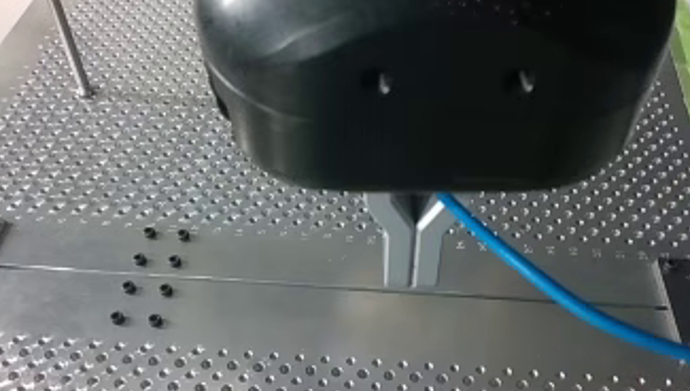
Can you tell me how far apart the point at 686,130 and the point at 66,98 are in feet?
2.170

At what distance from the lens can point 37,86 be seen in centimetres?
73.1

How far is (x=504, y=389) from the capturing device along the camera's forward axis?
472 millimetres

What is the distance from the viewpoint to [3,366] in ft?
1.606

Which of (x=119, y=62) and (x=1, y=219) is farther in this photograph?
(x=119, y=62)

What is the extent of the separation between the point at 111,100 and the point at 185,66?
94 millimetres

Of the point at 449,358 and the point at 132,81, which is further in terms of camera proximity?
the point at 132,81

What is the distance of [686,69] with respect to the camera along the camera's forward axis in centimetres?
75.4

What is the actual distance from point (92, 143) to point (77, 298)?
194 millimetres

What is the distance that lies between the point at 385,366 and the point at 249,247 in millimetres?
165

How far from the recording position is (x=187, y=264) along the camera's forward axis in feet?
1.827

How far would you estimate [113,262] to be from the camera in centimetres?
55.8

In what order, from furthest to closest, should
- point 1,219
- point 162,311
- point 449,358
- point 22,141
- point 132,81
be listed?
point 132,81 > point 22,141 > point 1,219 > point 162,311 > point 449,358

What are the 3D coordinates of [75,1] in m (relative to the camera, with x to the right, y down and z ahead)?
(-0.343, -0.246, 0.854)

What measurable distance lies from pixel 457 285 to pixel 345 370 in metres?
0.124

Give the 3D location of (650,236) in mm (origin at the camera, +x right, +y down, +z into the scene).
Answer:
(277, 37, 577)

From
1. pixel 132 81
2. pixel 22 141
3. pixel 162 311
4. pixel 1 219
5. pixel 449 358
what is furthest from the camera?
pixel 132 81

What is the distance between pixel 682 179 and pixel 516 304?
0.239m

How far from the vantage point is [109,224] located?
0.590 metres

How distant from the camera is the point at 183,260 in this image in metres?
0.559

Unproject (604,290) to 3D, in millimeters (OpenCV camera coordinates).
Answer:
(219, 80, 536)

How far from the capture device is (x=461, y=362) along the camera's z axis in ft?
1.604

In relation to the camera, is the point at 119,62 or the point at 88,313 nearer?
the point at 88,313
